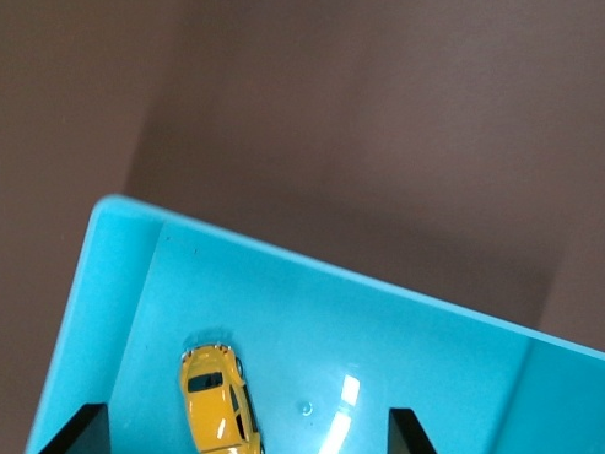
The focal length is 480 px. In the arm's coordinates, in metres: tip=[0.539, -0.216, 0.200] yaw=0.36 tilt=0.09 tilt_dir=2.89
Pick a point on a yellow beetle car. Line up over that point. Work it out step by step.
Yellow beetle car: pixel (222, 421)
Where the gripper would land: (287, 306)
Error right in the image ~ -0.046 m
Error up in the image ~ -0.078 m
Image right, in the arm's axes = (cos(yaw), sin(yaw)) = (cos(0.36), sin(0.36)) = (0.936, 0.352)
Image up, in the arm's axes = (-sin(yaw), cos(yaw)) = (-0.352, 0.936)
Move = error right * image right + error up * image up = -0.046 * (0.936, 0.352) + (-0.078) * (-0.352, 0.936) = (-0.016, -0.089) m
Goal = tip + move = (0.539, -0.216) + (-0.016, -0.089) = (0.523, -0.305) m
Distance to move = sqrt((-0.016)**2 + (-0.089)**2) = 0.090 m
Lined up before the move (within 0.02 m)? 0.090 >= 0.02, so no
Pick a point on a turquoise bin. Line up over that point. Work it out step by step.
Turquoise bin: pixel (519, 403)
Where the gripper would land: (287, 306)
Error right in the image ~ 0.171 m
Error up in the image ~ -0.071 m
Image right, in the arm's axes = (cos(yaw), sin(yaw)) = (cos(0.36), sin(0.36)) = (0.936, 0.352)
Image up, in the arm's axes = (-sin(yaw), cos(yaw)) = (-0.352, 0.936)
Move = error right * image right + error up * image up = 0.171 * (0.936, 0.352) + (-0.071) * (-0.352, 0.936) = (0.185, -0.006) m
Goal = tip + move = (0.539, -0.216) + (0.185, -0.006) = (0.724, -0.222) m
Distance to move = sqrt(0.185**2 + (-0.006)**2) = 0.185 m
Lined up before the move (within 0.02 m)? 0.185 >= 0.02, so no
